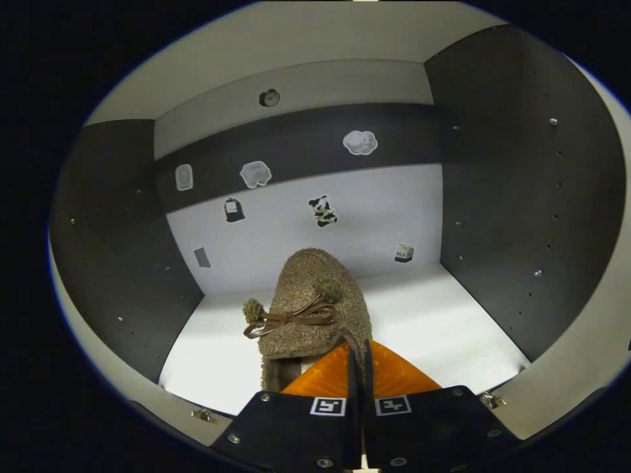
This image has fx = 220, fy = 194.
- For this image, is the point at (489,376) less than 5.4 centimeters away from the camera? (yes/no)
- No
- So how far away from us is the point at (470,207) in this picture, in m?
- 0.236 meters from the camera.
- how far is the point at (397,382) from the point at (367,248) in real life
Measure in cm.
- 36.7 centimeters
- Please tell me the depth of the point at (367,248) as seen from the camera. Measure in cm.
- It's about 42.9 centimeters away.
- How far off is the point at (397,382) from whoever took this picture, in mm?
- Approximately 73 millimeters.
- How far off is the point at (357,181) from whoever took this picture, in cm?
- Its depth is about 36.9 centimeters.
